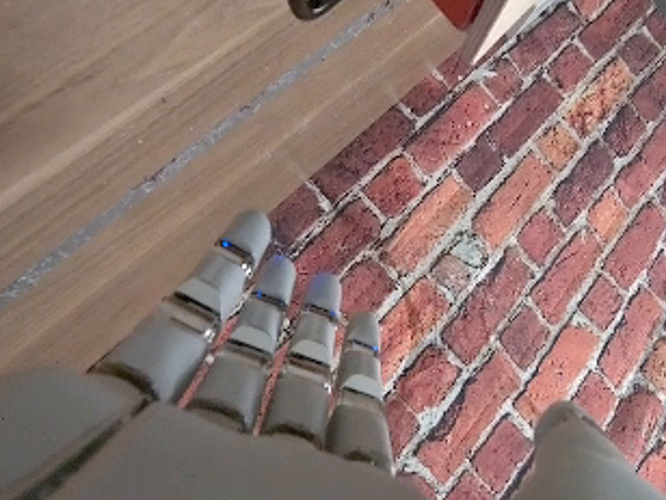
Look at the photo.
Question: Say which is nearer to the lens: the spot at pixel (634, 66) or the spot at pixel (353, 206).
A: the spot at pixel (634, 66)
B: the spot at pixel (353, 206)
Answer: B

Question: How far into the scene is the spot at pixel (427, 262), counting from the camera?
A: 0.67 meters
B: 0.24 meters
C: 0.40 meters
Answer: A

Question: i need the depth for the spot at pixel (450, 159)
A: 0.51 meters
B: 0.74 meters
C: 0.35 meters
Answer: B

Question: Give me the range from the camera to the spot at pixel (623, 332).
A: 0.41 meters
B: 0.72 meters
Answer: B

